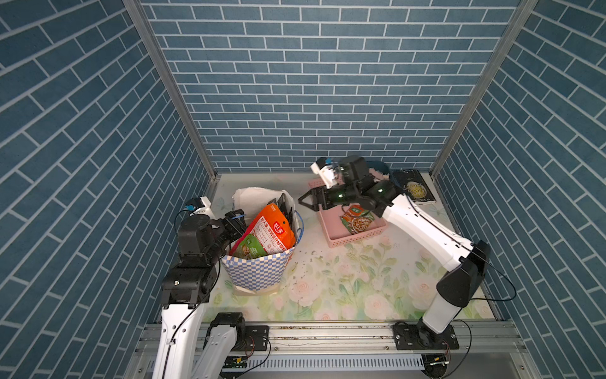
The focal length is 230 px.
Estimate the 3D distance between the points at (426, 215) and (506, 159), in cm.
54.3
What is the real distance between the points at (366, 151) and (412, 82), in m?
0.356
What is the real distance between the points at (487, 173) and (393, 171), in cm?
41.8
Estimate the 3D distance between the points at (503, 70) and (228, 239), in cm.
107.6
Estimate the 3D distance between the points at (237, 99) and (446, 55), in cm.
81.2
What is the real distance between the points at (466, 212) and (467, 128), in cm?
36.8
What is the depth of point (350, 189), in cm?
62.1
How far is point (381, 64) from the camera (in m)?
0.855
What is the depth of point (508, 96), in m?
0.802
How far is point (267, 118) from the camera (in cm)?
103.1
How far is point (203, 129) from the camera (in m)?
1.068
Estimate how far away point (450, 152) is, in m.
1.143
